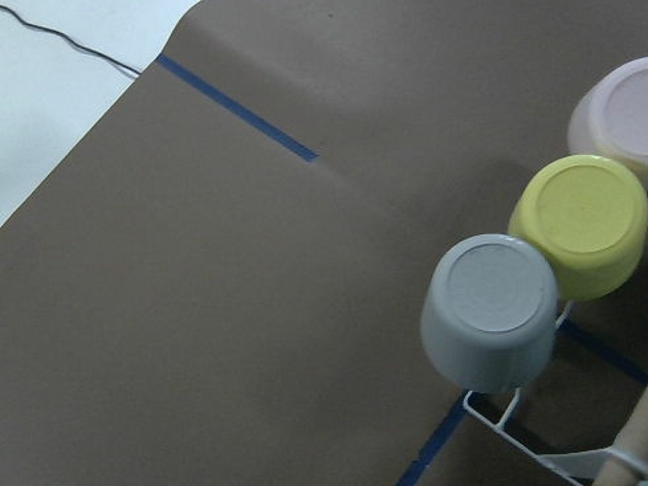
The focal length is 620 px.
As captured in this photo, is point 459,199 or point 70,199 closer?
point 459,199

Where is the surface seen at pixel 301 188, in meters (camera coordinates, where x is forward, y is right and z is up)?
(0.505, -0.019, 0.045)

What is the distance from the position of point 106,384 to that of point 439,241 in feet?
0.920

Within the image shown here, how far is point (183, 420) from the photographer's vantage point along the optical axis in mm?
460

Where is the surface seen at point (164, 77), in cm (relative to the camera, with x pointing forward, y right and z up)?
(56.3, -14.8, 15.4)

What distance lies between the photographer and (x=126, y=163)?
540 millimetres

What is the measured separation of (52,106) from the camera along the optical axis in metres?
0.703

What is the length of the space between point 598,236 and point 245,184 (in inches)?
11.59

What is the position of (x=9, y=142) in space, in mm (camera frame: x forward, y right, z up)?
(697, -365, 117)

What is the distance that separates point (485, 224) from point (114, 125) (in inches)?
13.30

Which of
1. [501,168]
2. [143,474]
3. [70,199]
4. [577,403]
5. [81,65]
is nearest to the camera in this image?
[577,403]

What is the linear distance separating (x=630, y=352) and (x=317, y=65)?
1.094 ft

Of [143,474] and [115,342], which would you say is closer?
[143,474]

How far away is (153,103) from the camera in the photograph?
1.822ft

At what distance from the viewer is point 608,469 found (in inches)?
10.05

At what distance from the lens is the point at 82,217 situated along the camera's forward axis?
529 mm

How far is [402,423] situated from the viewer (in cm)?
43.6

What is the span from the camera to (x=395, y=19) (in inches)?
21.36

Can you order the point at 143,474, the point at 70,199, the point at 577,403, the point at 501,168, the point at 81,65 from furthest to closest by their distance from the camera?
the point at 81,65 → the point at 70,199 → the point at 501,168 → the point at 143,474 → the point at 577,403

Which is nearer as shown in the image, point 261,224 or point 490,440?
point 490,440

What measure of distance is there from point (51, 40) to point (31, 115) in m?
0.106

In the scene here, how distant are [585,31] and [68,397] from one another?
0.510 meters

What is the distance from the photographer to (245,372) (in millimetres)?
464
